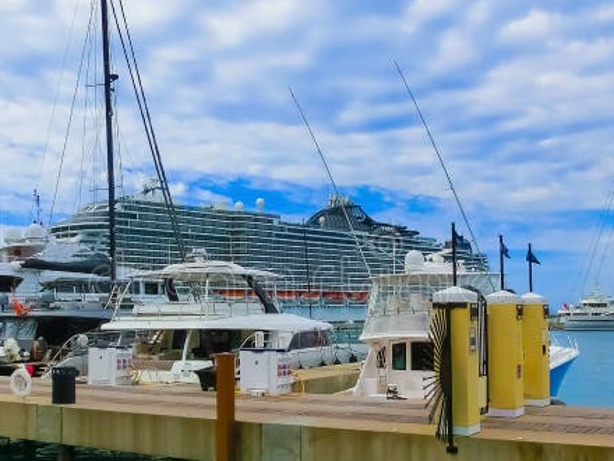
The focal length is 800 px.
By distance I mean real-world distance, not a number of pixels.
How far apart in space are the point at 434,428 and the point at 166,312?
16425mm

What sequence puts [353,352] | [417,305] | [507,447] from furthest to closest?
1. [353,352]
2. [417,305]
3. [507,447]

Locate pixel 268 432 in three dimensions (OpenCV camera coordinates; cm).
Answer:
(-69, 361, 1408)

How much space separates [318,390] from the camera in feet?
75.6

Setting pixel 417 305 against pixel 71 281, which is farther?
pixel 71 281

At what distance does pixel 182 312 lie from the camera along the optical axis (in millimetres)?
27654

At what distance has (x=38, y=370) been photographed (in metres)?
28.9

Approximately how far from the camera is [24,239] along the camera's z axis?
4631 centimetres

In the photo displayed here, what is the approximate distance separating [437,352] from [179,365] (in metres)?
12.3

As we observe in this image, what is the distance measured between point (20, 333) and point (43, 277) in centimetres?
718

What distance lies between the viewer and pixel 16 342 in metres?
32.2

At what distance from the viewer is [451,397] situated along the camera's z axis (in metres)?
12.2

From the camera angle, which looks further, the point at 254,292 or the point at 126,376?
the point at 254,292

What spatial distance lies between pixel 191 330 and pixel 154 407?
30.4 ft

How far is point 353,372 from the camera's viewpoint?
85.1 feet

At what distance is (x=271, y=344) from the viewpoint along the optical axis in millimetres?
25589

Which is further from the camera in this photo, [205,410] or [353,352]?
[353,352]

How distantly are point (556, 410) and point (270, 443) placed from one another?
557 centimetres

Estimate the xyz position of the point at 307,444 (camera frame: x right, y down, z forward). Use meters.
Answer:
(0.01, 3.71, 13.62)

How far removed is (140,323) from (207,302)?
2.41 meters

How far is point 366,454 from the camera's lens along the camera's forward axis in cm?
1297

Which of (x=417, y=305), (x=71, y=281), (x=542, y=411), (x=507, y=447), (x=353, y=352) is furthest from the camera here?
(x=71, y=281)

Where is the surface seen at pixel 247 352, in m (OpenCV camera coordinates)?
(-1.43, 2.95, 19.05)
